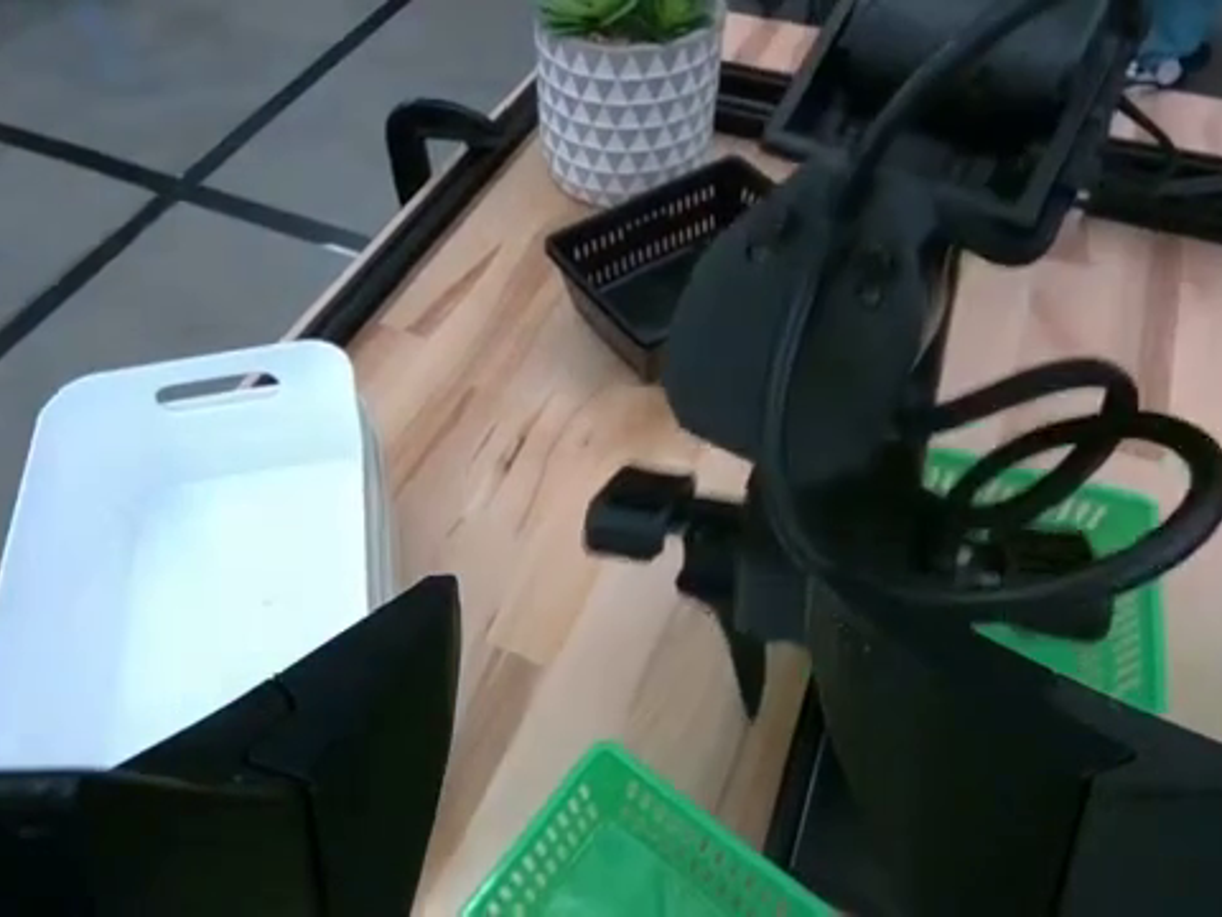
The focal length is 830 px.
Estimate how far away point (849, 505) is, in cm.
22.4
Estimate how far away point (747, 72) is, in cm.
69.6
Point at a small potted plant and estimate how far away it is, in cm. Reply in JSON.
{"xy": [630, 52], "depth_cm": 52.7}
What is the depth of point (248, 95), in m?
2.40
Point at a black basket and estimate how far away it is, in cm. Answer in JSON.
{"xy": [625, 255], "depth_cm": 56.0}
